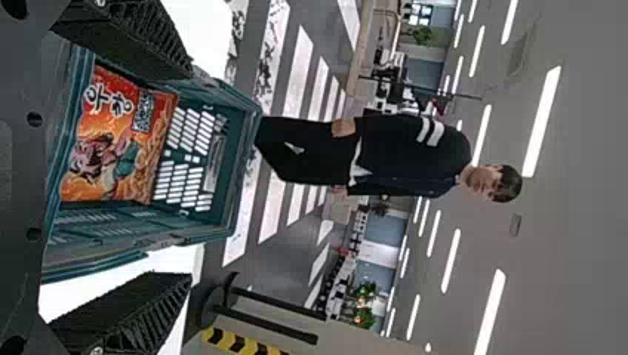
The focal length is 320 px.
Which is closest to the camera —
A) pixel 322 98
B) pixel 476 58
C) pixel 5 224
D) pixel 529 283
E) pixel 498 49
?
pixel 5 224

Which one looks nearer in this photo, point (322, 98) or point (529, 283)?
point (529, 283)

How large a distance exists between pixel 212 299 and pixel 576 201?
10.227 feet

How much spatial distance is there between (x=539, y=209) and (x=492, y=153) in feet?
7.15

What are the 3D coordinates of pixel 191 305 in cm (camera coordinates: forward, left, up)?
(226.6, 86.7, -92.0)

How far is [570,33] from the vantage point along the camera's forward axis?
3.53 metres

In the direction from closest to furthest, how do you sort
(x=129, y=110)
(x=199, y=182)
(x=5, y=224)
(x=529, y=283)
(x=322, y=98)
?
(x=5, y=224)
(x=129, y=110)
(x=199, y=182)
(x=529, y=283)
(x=322, y=98)

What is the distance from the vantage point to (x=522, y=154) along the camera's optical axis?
13.338 ft

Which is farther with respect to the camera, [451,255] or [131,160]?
[451,255]

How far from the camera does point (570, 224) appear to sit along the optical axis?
2.72m

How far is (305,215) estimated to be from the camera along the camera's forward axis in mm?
5241

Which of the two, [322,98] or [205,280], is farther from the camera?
[322,98]

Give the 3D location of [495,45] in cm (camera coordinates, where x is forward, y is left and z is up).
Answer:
(646.7, -368.0, 266.7)

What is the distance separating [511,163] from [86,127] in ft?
16.20

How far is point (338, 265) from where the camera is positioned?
12107mm

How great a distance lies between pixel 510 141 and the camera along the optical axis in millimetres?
4547

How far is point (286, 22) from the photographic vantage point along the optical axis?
9.087 feet

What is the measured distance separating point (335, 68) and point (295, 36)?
1.96m

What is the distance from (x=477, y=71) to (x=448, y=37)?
18.600 ft

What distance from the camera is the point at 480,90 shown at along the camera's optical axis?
690.0cm

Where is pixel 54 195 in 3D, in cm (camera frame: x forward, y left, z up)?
(20.7, 16.9, -1.3)

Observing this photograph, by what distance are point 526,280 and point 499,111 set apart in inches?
124.66

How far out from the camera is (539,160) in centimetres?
354.0
